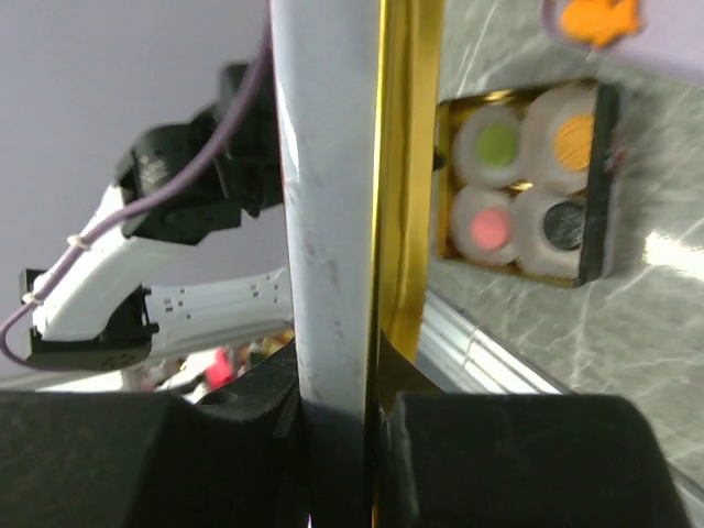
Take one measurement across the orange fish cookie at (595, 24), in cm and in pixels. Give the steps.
Physical size ≈ 6.0 cm
Opposite edges: (561, 24), (641, 24)
Apparent size = 641 - 561 = 80 px
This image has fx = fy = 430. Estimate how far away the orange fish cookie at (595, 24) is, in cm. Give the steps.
Distance from the camera = focal length × physical size / apparent size = 430 × 6.0 / 80 = 32.2 cm
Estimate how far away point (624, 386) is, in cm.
38.4
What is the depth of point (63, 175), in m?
0.66
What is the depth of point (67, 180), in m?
0.66
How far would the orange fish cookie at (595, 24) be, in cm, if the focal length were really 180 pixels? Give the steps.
Distance from the camera = focal length × physical size / apparent size = 180 × 6.0 / 80 = 13.5 cm
